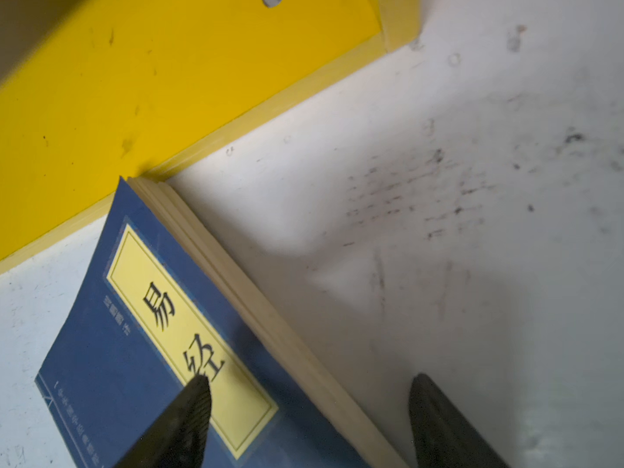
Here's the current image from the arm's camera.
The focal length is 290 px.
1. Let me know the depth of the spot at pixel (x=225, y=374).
Roughly 101 mm
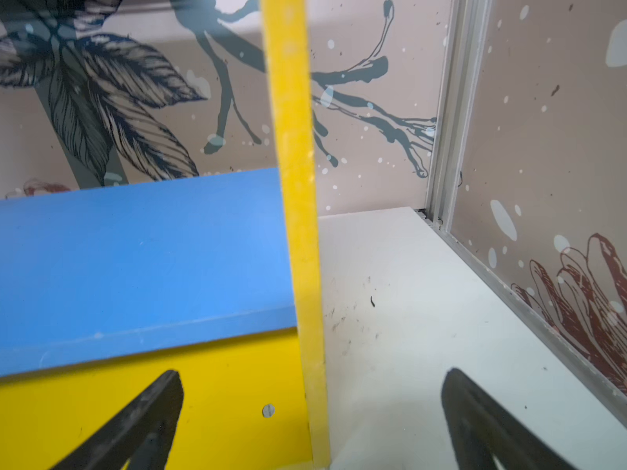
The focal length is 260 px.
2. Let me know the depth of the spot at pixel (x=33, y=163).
Roughly 444 mm
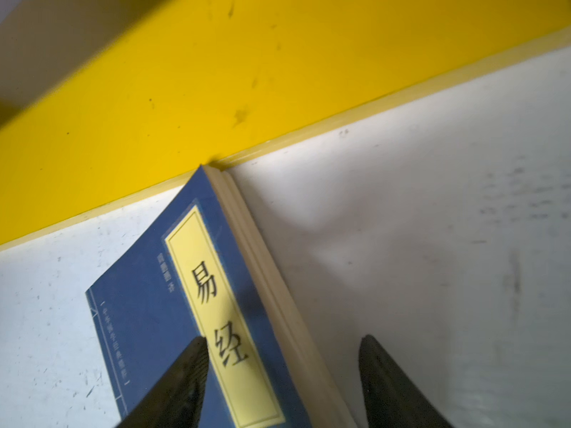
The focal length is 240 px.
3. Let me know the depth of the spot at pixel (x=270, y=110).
Roughly 110 mm
